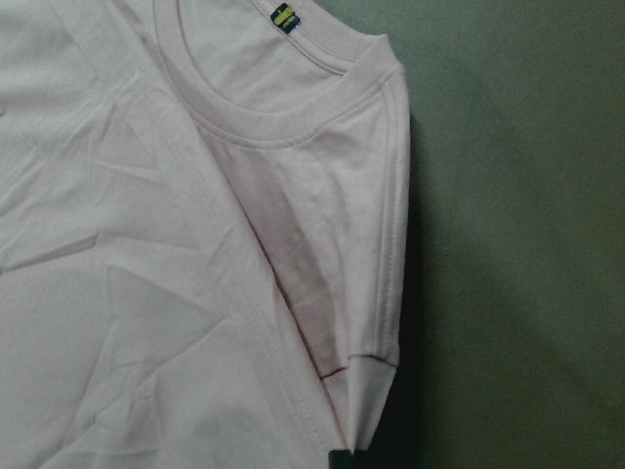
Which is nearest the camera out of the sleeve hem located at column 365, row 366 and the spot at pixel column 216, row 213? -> the sleeve hem located at column 365, row 366
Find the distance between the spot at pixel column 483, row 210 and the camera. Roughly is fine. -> 22 cm
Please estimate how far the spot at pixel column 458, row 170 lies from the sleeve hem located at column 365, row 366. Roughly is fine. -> 11 cm
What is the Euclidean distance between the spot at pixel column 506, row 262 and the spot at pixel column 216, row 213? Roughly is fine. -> 15 cm
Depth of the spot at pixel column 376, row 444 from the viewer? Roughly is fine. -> 22 cm
